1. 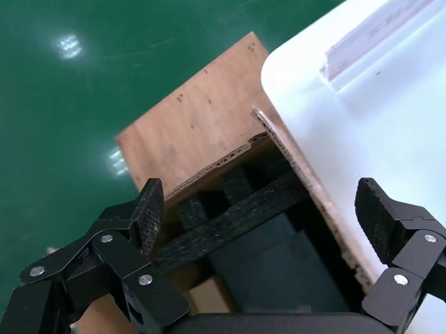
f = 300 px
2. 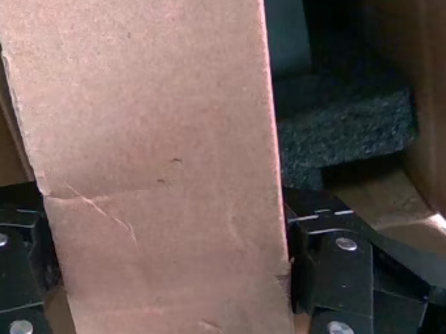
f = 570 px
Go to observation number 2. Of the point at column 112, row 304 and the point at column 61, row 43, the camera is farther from the point at column 112, row 304.
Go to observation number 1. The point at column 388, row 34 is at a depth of 13.6 inches.
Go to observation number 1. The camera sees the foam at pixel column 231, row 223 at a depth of 15.6 inches.
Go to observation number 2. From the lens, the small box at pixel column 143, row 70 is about 4.6 inches away.
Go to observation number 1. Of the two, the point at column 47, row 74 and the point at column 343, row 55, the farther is the point at column 47, row 74.
